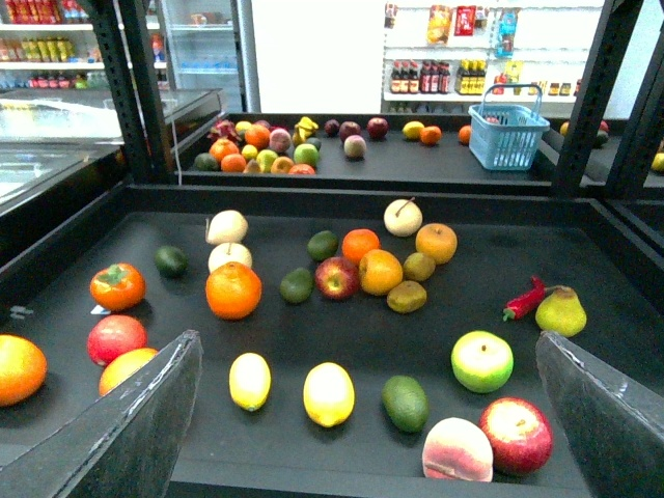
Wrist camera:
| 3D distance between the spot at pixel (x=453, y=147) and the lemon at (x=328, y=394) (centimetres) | 138.0 |
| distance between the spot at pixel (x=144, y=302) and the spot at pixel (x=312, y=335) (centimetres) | 32.8 |
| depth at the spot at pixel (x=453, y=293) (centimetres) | 79.4 |
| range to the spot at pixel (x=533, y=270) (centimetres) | 86.3 |
